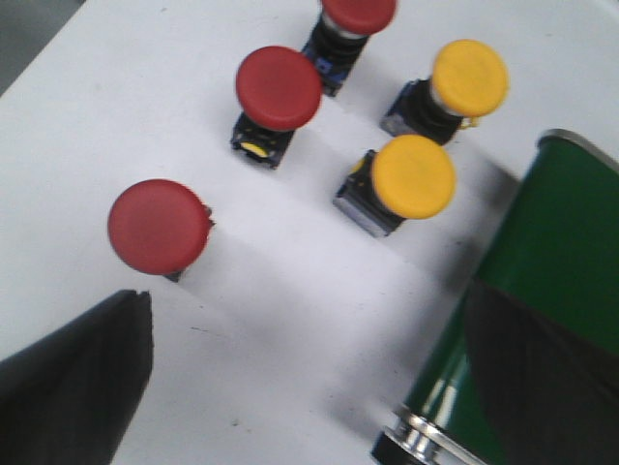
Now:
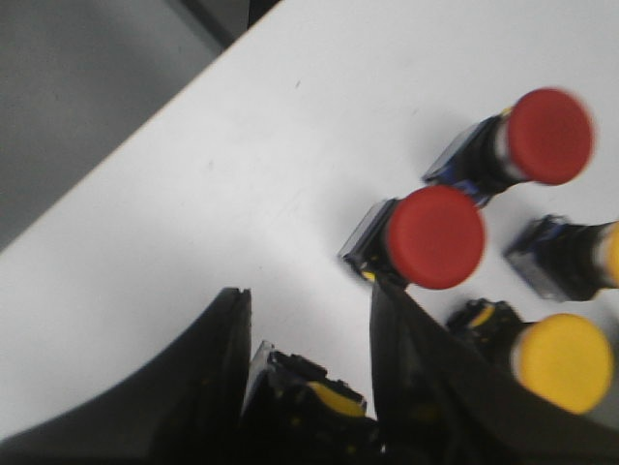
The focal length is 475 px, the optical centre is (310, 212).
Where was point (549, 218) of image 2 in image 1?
[409, 84]
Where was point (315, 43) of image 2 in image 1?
out of view
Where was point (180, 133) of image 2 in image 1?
[62, 58]
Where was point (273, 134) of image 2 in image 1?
[151, 48]
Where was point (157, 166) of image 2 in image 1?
[46, 91]
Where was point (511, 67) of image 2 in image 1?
out of view
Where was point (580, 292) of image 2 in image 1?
[440, 134]
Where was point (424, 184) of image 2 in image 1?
hidden
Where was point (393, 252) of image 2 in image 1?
[248, 103]
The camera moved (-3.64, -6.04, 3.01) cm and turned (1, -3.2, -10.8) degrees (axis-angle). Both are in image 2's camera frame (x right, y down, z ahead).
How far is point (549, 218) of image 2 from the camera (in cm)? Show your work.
Match in image 1: (409, 84)
Lens distortion: small
With the camera's turn undone = (409, 84) rotated by (-1, 3.2, 10.8) degrees = (458, 114)
Parallax in y = 114 - 218 = -104 px
Pixels from centre = 114 - 212 = -98 px
Depth = (focal length * move down - pixels from centre * move ahead) / parallax = (475 * (-6.04) - (-98) * 3.01) / (-104) = (-2869 - (-294.98)) / (-104) = -2574.02 / (-104) = 24.8 cm
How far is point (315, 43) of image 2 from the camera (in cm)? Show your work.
Match in image 1: out of view, so can't triangulate
Depth by eye ≈ 25.2 cm
